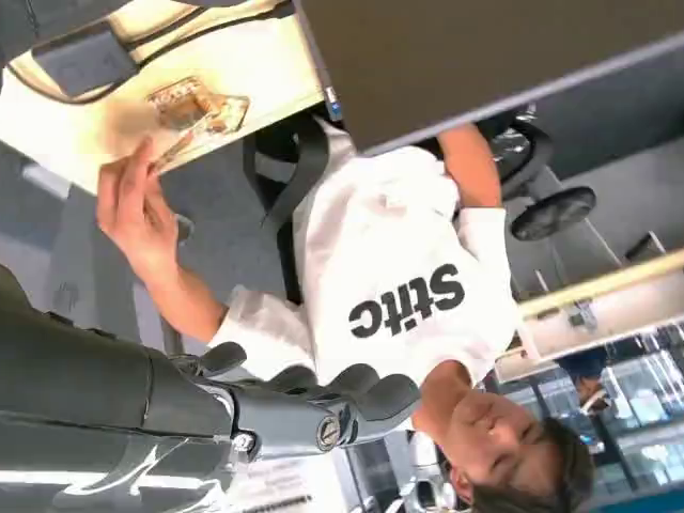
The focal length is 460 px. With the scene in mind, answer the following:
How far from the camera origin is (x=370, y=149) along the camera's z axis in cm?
18.0

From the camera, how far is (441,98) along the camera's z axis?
0.18 m

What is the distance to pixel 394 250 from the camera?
2.444 ft

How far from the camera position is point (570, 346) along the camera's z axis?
2.32 metres

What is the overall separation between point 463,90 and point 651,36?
0.204 ft

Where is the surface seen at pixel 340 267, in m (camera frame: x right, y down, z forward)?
(-0.005, 0.018, 0.739)

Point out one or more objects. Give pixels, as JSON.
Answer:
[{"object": "card", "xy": [191, 107]}]

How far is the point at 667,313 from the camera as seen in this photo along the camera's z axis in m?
2.24

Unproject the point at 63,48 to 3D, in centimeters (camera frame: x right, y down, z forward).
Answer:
(-22.0, -16.5, 34.5)

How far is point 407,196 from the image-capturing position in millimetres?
753

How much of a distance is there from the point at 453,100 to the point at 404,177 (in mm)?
584

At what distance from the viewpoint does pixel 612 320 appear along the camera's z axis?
2.31 meters

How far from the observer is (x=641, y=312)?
227.4 cm
